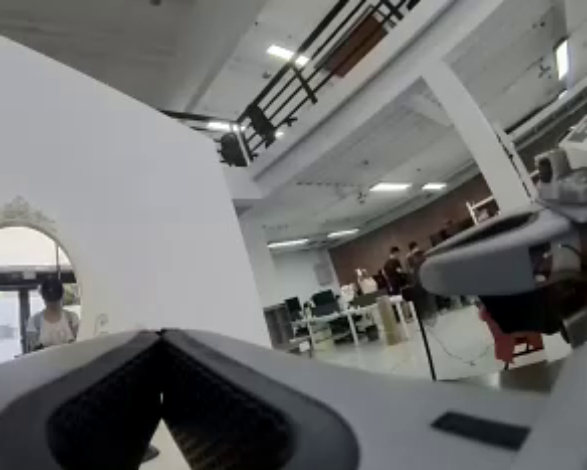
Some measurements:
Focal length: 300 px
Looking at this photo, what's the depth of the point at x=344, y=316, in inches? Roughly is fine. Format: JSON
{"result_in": 288}

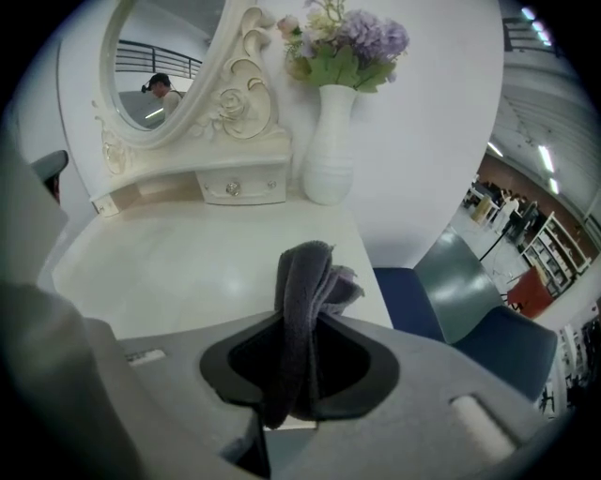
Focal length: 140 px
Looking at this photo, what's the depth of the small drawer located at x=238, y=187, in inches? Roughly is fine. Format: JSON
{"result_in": 9}

